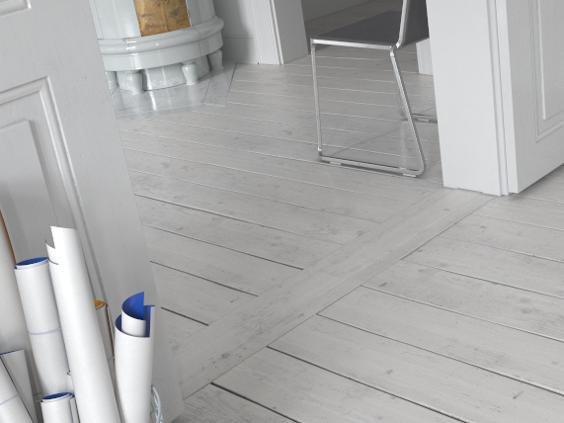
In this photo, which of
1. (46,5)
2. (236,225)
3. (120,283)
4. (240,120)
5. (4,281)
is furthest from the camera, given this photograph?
(240,120)

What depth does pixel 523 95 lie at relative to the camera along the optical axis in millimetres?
2568

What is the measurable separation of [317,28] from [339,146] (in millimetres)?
2683

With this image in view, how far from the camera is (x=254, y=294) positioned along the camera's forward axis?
2.35m

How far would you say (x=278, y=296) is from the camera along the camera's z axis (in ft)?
7.53

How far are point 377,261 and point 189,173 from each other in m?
1.21

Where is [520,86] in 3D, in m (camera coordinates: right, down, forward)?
(0.70, -0.37, 2.55)

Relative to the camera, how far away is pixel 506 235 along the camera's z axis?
243cm

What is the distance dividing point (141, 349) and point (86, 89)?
51 centimetres

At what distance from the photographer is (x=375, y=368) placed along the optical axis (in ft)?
6.28

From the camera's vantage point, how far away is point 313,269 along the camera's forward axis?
7.96ft

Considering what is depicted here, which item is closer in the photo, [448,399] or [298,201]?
[448,399]

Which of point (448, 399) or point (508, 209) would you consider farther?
point (508, 209)

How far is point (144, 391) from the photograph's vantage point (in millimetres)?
1302

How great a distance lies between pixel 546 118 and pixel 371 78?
1.77 metres

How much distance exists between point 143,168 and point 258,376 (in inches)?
69.3

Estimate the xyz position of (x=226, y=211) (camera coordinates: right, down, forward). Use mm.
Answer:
(-184, 2, 2941)

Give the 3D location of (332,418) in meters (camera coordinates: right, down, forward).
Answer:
(0.10, 0.42, 1.77)

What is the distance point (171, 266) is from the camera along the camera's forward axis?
2.61 meters

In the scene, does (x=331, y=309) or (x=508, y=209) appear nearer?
(x=331, y=309)

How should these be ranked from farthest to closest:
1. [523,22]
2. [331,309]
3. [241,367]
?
1. [523,22]
2. [331,309]
3. [241,367]

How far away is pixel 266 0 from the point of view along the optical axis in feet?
16.1

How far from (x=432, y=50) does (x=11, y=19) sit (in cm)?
156
